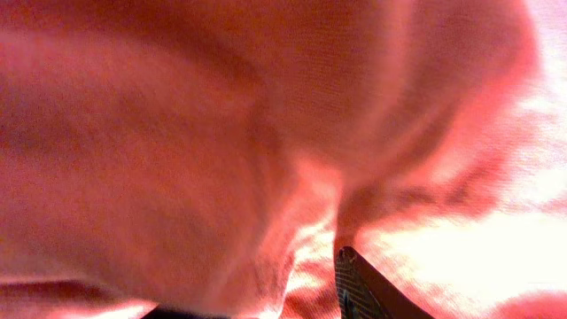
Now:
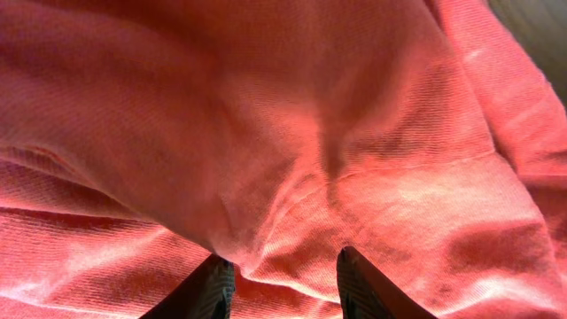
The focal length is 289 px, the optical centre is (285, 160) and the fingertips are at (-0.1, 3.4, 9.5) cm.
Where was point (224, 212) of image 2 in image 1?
[254, 270]
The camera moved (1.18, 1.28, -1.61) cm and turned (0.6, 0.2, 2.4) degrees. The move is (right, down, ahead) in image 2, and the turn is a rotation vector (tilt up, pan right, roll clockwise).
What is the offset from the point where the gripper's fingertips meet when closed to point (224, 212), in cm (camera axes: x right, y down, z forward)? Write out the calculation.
In image 1: (254, 270)
Lens distortion: small
With the camera's turn undone = (254, 270) rotated by (-0.6, -0.2, -2.4) degrees = (258, 275)
Disparity in y = 275 − 212 = 63 px
Pixels from centre = 275 − 160 = 115 px
Depth = (focal length × move down − pixels from centre × move ahead) / disparity = (289 × 1.28 − 115 × (-1.61)) / 63 = (369.92 − (-185.15)) / 63 = 555.07 / 63 = 8.8 cm
Right of the camera = (x − centre x) × depth / focal length = (224 − 285) × 8.8 / 289 = -1.9 cm
Down from the camera = (y − centre y) × depth / focal length = (212 − 160) × 8.8 / 289 = 1.6 cm
Offset = (right, down, depth) − fingertips = (-1.9, 1.6, 8.8) − (-0.1, 3.4, 9.5) = (-1.8, -1.8, -0.7) cm
Would closing now pinch that exact spot? no
